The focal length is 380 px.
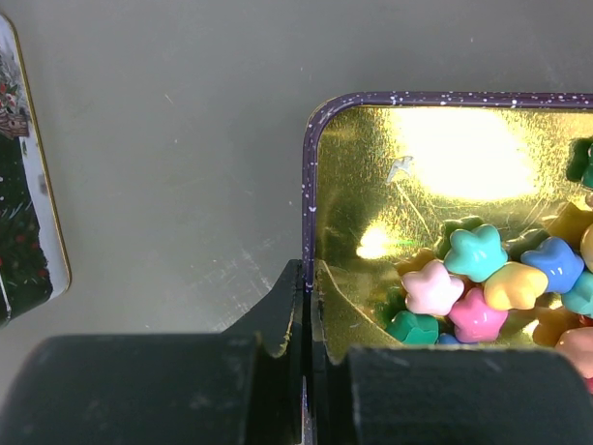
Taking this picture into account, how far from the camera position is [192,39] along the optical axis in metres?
0.202

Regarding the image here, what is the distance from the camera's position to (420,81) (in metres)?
0.189

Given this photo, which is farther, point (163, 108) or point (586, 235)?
point (163, 108)

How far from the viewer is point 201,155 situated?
0.214m

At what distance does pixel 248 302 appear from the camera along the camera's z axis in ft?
0.750

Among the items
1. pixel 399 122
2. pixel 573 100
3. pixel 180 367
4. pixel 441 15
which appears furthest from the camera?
pixel 441 15

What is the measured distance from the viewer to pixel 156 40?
0.205 meters

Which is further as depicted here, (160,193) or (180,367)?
(160,193)

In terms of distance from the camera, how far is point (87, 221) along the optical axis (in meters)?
0.234

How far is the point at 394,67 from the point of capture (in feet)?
0.622

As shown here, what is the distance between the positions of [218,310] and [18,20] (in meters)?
0.200

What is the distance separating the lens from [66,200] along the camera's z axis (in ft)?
0.765

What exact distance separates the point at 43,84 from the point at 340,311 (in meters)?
0.227

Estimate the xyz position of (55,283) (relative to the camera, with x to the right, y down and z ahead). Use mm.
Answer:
(-146, 37, 231)

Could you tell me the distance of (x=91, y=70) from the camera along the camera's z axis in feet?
0.702

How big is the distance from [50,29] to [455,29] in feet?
0.717

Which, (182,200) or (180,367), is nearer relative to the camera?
(180,367)

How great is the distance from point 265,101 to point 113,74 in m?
0.088

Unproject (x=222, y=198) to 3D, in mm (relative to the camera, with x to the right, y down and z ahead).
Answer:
(-43, -14, 218)

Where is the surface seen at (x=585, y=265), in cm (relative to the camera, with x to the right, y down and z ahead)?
(11.8, 1.8, 15.0)

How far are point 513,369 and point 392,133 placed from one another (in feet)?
0.392

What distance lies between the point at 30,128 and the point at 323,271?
20.1 centimetres

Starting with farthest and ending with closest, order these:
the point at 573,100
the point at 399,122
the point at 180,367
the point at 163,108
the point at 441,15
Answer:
1. the point at 163,108
2. the point at 441,15
3. the point at 399,122
4. the point at 573,100
5. the point at 180,367
